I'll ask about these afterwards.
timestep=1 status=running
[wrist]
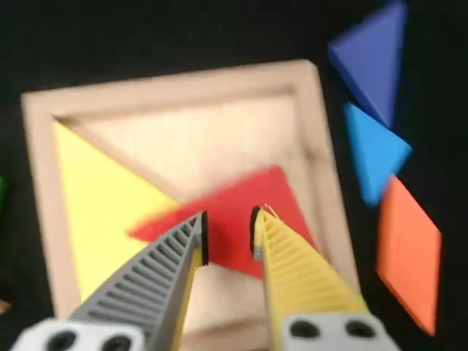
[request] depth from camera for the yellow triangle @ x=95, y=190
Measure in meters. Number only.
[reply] 0.137
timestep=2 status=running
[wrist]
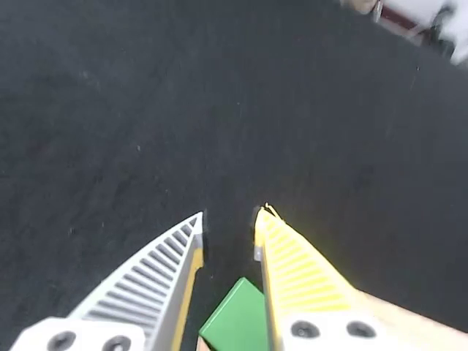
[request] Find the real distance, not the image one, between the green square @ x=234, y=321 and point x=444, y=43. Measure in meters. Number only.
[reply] 1.350
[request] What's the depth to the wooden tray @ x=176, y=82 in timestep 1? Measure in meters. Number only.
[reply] 0.145
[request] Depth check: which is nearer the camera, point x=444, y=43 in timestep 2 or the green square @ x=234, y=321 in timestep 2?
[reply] green square @ x=234, y=321 in timestep 2
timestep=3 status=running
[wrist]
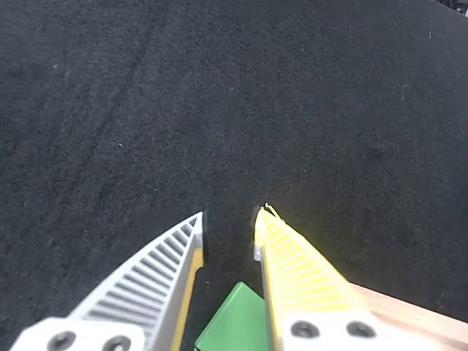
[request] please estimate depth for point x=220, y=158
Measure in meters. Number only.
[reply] 0.190
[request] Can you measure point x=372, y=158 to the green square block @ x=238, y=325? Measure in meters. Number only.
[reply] 0.132
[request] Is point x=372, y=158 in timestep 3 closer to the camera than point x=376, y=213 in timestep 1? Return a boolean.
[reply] False
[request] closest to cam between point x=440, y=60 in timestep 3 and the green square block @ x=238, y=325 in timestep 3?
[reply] green square block @ x=238, y=325 in timestep 3
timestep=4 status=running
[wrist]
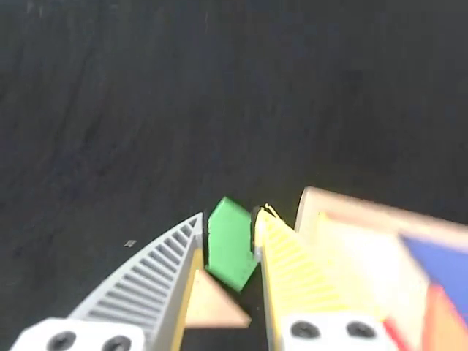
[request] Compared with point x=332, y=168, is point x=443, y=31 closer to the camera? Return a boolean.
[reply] False
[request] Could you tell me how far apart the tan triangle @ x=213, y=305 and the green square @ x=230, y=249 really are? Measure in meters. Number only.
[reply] 0.031
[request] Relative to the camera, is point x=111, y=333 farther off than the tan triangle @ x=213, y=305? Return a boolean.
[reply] False
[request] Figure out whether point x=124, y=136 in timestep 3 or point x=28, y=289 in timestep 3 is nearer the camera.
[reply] point x=28, y=289 in timestep 3
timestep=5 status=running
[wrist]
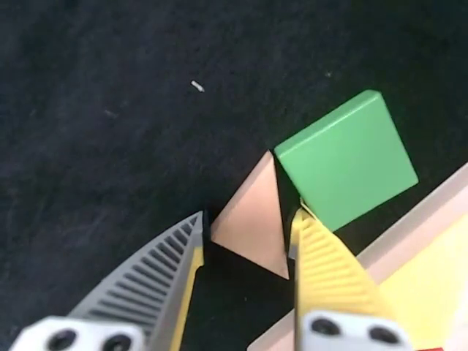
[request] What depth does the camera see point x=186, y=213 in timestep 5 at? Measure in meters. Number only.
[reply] 0.120
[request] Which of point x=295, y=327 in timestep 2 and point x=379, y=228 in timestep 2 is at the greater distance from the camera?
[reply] point x=379, y=228 in timestep 2
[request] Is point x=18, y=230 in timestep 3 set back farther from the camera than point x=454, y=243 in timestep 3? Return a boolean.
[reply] False
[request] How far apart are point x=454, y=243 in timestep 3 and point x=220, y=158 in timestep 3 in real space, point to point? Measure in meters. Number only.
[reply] 0.154
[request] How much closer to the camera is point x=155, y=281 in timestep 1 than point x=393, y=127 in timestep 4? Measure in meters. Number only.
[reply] 0.120
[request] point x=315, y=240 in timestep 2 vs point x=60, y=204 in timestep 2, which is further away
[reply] point x=315, y=240 in timestep 2
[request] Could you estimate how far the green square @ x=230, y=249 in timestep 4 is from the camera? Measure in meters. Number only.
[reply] 0.174
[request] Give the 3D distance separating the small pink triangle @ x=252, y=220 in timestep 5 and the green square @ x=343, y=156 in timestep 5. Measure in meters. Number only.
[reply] 0.039
